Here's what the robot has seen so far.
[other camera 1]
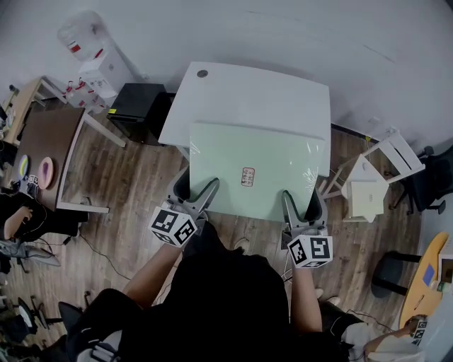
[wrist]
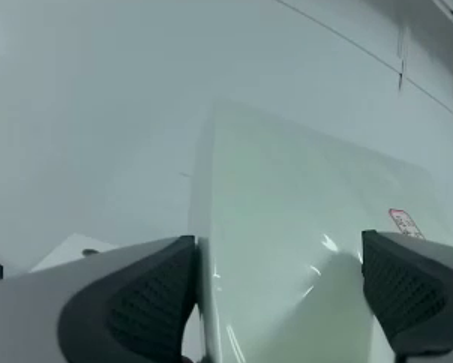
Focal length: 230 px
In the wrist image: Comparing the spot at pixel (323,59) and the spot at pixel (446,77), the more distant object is the spot at pixel (446,77).
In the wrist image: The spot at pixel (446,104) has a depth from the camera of 55.0 inches.
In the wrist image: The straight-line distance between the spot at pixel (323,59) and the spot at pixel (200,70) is 29.1 inches.
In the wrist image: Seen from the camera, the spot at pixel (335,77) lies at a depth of 45.5 inches.
